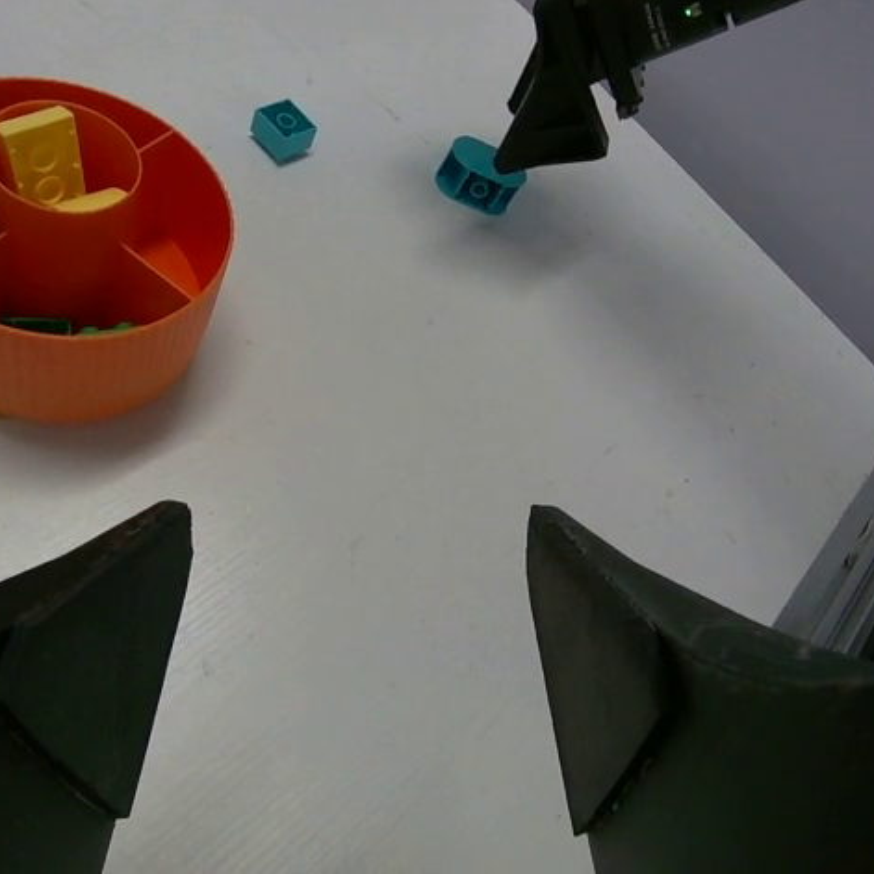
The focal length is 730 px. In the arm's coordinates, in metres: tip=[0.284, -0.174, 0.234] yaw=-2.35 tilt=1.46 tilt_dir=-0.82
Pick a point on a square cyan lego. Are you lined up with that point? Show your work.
Square cyan lego: pixel (286, 132)
Going straight down, the gripper lands at: (190, 721)
Gap right in the image ≈ 0.003 m
Gap up in the image ≈ 0.381 m
Image right, in the arm's axes = (cos(yaw), sin(yaw)) = (cos(-2.35), sin(-2.35)) = (-0.703, -0.711)
Image up, in the arm's axes = (-sin(yaw), cos(yaw)) = (0.711, -0.703)
Move = gap right × image right + gap up × image up = 0.003 × (-0.703, -0.711) + 0.381 × (0.711, -0.703) = (0.269, -0.270) m
New position = tip + move = (0.284, -0.174) + (0.269, -0.270) = (0.553, -0.444) m
Distance to move = √(0.269² + (-0.270)²) = 0.381 m
Lined up (within 0.02 m)? 0.381 ≥ 0.02, so no
